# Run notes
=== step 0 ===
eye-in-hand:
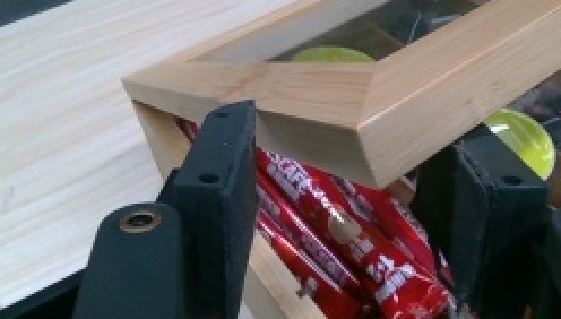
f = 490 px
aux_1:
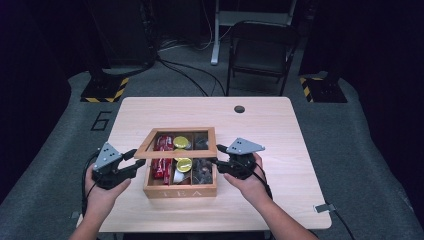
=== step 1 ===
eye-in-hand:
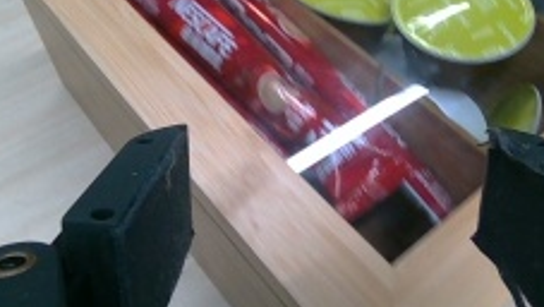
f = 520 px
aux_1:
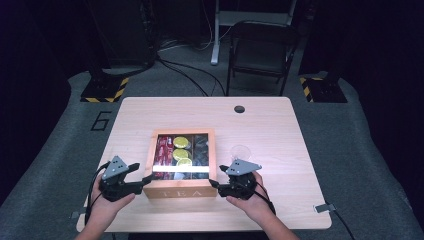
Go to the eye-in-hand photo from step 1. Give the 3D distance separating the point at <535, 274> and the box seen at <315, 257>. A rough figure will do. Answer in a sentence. Taking depth into account, the point at <535, 274> and the box seen at <315, 257> are 2 inches apart.
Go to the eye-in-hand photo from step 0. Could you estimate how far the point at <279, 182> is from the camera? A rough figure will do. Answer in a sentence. The point at <279, 182> appears at a camera distance of 9 inches.
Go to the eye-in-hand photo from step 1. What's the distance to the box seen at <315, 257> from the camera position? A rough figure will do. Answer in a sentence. Measured from the camera, the box seen at <315, 257> is 5 inches away.
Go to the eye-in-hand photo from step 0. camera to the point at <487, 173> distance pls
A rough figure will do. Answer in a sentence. The distance between the camera and the point at <487, 173> comes out to 3 inches.
